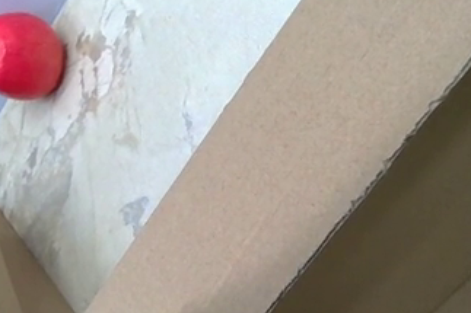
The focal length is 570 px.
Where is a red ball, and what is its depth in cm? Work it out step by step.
Position in the image: (16, 47)
Opposite edges: (18, 13), (18, 98)
Size in pixels = 98 - 13 = 85 px
Physical size ~ 7.2 cm
Depth = focal length * physical size / size in pixels = 570 * 7.2 / 85 = 48.3 cm
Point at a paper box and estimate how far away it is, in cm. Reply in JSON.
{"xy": [438, 201], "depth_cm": 22.5}
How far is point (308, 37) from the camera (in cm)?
13.6
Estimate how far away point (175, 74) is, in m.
0.433
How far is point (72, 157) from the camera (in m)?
0.507
